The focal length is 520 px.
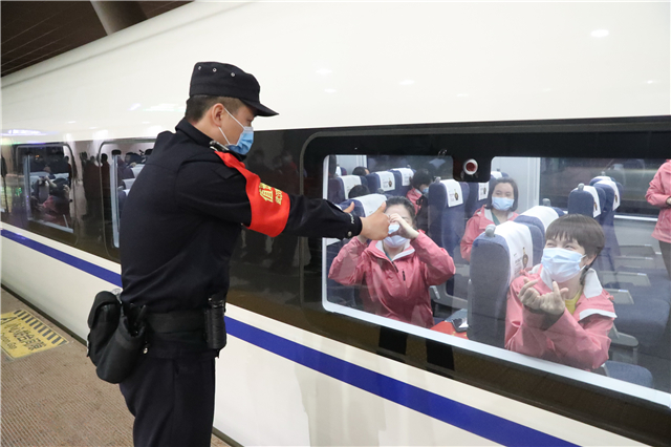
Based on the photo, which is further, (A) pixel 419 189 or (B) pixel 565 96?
(A) pixel 419 189

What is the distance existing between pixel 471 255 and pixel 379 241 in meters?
0.41

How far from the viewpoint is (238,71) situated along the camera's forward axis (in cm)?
168

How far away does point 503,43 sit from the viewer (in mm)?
1471

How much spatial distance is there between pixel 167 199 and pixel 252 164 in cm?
71

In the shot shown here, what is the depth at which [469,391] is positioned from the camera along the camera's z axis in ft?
5.46

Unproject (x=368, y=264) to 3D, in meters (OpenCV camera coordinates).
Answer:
(0.13, 0.16, 2.05)

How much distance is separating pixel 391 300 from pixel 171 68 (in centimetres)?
176

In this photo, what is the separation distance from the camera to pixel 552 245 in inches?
61.2

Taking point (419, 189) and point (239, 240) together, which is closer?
point (419, 189)

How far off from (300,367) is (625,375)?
1247 millimetres

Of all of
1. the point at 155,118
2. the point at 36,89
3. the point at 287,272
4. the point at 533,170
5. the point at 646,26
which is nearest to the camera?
the point at 646,26

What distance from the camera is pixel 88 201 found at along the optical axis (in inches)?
147

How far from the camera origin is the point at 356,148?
1.86 m

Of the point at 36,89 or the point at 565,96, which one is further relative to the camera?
the point at 36,89

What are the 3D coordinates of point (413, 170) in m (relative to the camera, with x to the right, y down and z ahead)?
(0.26, -0.18, 1.74)

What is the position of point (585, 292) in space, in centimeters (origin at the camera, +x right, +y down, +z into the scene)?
(71, 20, 147)

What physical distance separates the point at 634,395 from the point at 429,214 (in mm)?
801

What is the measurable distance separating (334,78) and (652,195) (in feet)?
3.67

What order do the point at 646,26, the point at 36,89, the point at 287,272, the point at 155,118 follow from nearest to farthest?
the point at 646,26, the point at 287,272, the point at 155,118, the point at 36,89

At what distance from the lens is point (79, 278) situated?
398 centimetres

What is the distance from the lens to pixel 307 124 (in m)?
2.03

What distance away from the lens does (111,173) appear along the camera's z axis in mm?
3432
